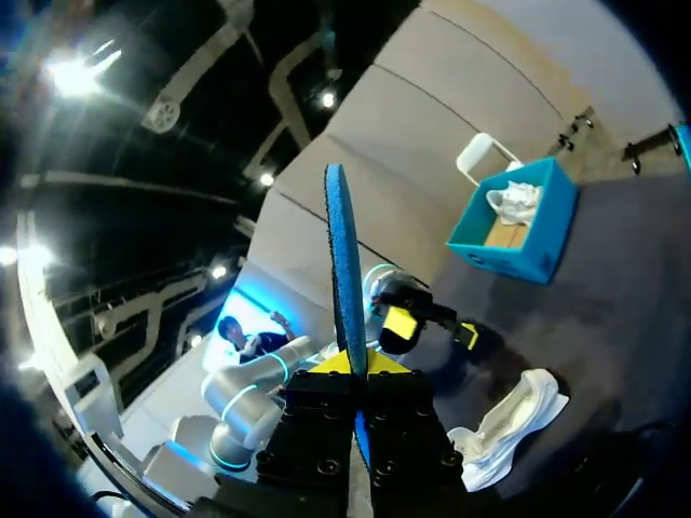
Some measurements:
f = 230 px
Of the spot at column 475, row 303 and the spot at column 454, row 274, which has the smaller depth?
The spot at column 475, row 303.
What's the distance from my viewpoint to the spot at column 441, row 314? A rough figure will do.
Approximately 330 mm.
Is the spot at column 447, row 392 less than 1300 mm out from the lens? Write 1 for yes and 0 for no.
1
